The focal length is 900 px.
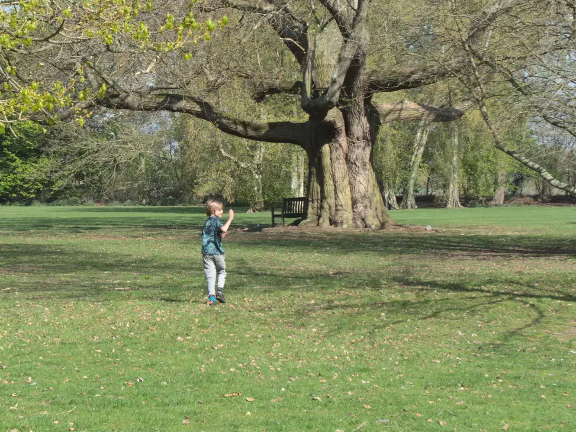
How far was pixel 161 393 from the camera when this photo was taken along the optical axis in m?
8.34

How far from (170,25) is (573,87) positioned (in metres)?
14.0

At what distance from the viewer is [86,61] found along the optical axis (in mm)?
9968

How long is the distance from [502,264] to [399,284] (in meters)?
5.05

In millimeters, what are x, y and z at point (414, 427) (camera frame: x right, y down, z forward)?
(1007, 1695, 7388)

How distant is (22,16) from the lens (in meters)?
7.52

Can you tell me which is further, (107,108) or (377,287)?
(107,108)

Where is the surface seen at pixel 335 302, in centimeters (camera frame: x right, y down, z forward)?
(76, 137, 1449)

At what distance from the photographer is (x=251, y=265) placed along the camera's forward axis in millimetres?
20175

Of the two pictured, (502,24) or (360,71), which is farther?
(360,71)

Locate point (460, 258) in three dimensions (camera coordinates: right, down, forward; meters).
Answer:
(4.12, 1.02, 21.97)

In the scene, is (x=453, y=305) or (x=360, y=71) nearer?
(x=453, y=305)

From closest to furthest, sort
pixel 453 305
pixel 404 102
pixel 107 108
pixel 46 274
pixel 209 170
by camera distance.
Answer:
pixel 453 305, pixel 46 274, pixel 107 108, pixel 404 102, pixel 209 170

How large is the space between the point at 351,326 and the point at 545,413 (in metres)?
4.64

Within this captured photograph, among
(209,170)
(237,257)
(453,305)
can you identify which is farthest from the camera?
(209,170)

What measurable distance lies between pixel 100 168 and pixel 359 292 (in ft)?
116

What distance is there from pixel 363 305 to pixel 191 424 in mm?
7126

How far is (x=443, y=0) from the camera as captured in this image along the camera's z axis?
20.4 meters

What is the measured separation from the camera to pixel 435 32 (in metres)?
24.0

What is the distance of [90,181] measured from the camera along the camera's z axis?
7344 centimetres

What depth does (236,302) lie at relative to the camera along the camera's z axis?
14.4 m

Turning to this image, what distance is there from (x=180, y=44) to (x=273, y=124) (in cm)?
2432

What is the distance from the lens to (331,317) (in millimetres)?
13064
